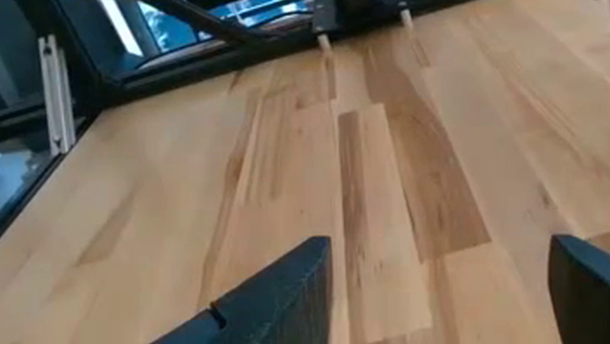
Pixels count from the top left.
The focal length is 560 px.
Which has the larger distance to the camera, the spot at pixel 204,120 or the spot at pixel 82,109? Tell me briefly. I think the spot at pixel 82,109.
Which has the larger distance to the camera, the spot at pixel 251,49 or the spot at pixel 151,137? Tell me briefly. I think the spot at pixel 251,49.
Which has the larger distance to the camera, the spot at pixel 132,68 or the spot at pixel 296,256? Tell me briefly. I think the spot at pixel 132,68.
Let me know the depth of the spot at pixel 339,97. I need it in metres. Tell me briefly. About 0.560 m.
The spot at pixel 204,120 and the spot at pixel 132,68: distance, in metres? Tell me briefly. 0.293 m or so.
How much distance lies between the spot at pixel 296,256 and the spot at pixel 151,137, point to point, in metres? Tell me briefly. ~0.567 m
